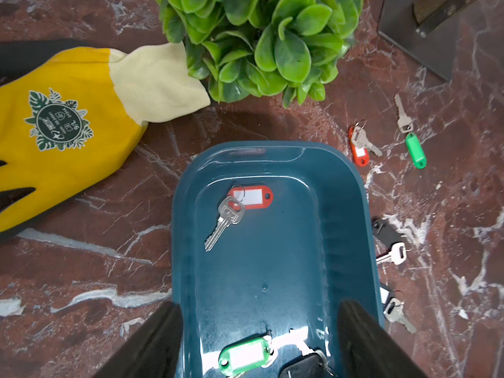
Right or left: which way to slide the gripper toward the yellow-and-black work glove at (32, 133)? left
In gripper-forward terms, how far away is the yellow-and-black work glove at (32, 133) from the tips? 11.0 centimetres
